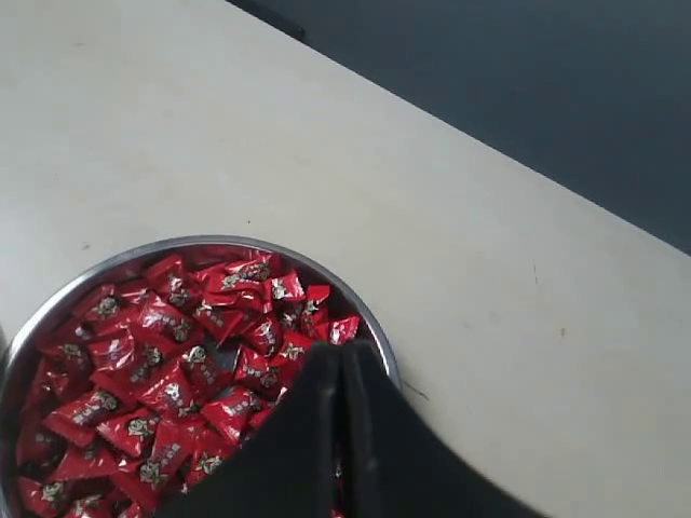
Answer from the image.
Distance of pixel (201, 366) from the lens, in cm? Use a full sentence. Relative to the camera, pixel (201, 366) sits at a depth of 34.1 centimetres.
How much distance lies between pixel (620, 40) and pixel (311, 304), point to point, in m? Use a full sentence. Pixel (620, 40) and pixel (311, 304) are 0.527 metres apart.
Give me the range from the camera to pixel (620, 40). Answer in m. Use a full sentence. The estimated depth of pixel (620, 40) from the camera is 0.643 metres.
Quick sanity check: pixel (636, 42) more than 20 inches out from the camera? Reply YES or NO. YES
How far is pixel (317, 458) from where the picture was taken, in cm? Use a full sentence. From the lens, pixel (317, 458) is about 7.2 centimetres away.
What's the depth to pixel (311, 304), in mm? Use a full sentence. The estimated depth of pixel (311, 304) from the camera is 374 millimetres.
